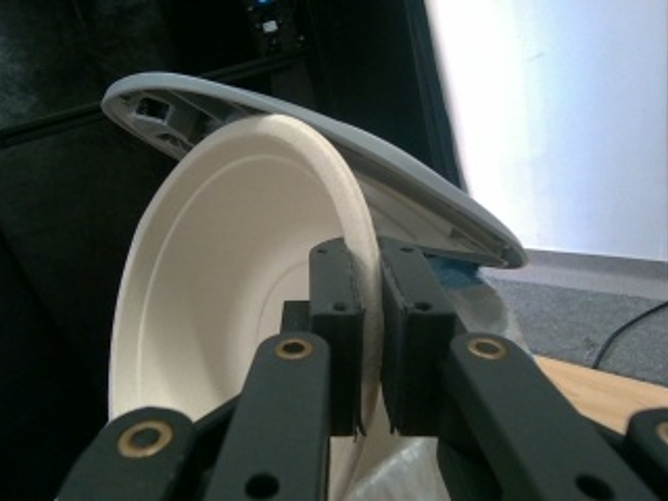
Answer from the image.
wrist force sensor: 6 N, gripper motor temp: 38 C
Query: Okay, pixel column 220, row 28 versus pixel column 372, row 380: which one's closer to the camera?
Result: pixel column 372, row 380
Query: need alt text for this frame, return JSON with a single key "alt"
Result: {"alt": "Black gripper holding a pale bowl by its rim, with a grey lid-like piece behind it"}
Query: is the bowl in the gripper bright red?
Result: no, it's off-white
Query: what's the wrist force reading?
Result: The wrist force sensor reads 6 N.
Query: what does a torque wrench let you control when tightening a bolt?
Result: the torque applied
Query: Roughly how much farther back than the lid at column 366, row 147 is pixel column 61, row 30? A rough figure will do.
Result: approximately 948 mm
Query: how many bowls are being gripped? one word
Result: One
